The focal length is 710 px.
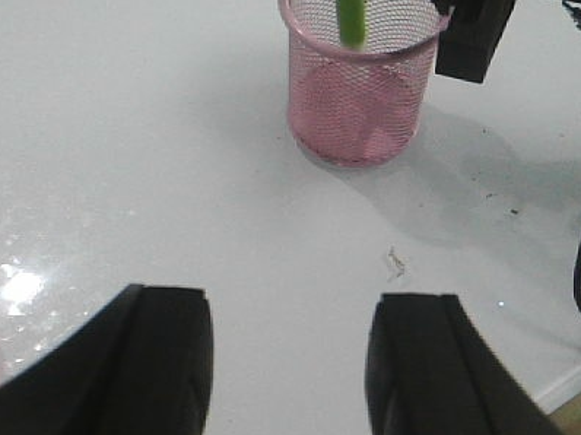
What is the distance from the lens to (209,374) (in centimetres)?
11.2

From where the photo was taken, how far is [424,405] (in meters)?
0.088

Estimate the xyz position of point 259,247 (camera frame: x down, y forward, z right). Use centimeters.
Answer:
(1.6, 39.7, -1.7)

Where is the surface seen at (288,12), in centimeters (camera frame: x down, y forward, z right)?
(-10.1, 34.9, -0.1)

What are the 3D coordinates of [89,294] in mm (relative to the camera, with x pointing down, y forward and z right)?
(40, 384, -106)

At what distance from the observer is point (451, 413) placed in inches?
3.43

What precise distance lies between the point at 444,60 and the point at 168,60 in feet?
0.698

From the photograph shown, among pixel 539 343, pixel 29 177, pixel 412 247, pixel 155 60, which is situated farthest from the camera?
pixel 155 60

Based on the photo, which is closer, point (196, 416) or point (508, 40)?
point (196, 416)

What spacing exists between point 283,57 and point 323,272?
15.6 cm

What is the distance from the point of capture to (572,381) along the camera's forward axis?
35.8 centimetres

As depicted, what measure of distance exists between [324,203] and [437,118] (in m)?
0.093

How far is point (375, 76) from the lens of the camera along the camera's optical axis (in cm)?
34.7

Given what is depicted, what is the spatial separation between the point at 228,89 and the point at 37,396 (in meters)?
0.383

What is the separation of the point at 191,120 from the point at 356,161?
0.106 metres

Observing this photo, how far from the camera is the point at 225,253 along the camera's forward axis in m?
0.395

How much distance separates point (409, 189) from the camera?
414 mm

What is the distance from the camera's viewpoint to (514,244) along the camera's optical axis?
1.297ft

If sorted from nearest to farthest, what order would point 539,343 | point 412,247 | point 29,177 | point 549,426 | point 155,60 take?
point 549,426
point 539,343
point 412,247
point 29,177
point 155,60

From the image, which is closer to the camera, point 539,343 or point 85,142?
point 539,343

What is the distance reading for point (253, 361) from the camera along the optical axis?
365 mm

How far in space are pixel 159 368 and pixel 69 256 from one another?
31.8cm

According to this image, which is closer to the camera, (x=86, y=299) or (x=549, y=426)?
(x=549, y=426)
